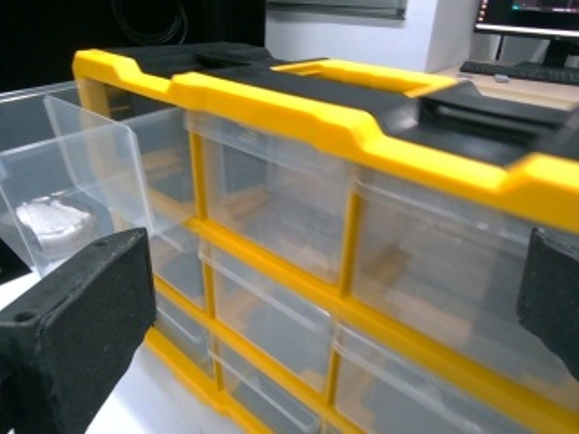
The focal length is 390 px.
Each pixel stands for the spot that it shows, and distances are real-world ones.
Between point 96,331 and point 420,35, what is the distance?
1.368 m

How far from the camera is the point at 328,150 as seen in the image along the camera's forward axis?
0.176 m

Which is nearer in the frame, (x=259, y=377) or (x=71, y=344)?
(x=71, y=344)

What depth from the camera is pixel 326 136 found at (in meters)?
0.173

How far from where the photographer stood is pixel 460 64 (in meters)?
1.478

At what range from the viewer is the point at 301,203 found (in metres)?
0.221

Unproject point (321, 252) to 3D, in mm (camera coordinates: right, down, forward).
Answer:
(18, 20, 223)

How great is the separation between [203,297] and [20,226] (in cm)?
14.5

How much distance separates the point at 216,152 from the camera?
0.248 m

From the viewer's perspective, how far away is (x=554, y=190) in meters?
0.125

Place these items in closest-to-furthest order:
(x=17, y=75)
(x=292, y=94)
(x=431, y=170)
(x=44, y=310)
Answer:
(x=44, y=310), (x=431, y=170), (x=292, y=94), (x=17, y=75)

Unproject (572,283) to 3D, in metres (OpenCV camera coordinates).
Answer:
(0.056, 0.013, 0.076)

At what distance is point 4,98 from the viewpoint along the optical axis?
266 mm

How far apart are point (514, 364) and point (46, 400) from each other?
0.578 feet

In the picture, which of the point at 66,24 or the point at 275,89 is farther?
the point at 66,24

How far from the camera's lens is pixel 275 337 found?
27.8cm

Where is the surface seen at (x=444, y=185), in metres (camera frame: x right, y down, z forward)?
(0.060, -0.012, 0.150)

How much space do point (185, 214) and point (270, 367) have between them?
128mm

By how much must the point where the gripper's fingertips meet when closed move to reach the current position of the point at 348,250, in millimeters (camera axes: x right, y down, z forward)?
(18, 11, 91)

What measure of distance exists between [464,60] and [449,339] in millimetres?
1609

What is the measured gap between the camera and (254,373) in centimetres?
31.6

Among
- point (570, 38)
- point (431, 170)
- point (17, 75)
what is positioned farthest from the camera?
point (570, 38)

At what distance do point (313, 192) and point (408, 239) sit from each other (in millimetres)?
57

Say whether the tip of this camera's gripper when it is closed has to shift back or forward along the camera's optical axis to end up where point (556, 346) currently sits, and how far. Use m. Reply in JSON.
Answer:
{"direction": "back", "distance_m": 0.030}

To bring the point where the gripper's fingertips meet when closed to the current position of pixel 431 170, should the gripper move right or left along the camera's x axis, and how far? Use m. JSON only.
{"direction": "right", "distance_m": 0.043}

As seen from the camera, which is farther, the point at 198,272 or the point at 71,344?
the point at 198,272

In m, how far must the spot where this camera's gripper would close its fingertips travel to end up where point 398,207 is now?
0.071
